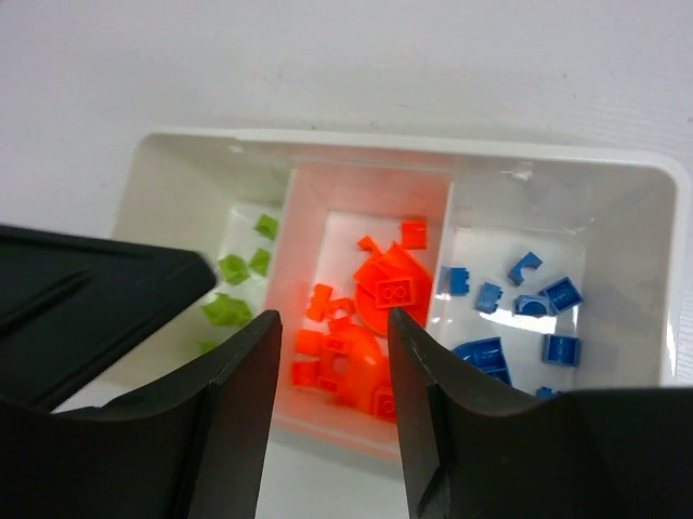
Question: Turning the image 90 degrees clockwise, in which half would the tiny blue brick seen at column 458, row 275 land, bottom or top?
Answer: bottom

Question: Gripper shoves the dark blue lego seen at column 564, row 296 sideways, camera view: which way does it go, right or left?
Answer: right

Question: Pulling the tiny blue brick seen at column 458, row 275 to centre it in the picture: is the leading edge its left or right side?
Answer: left

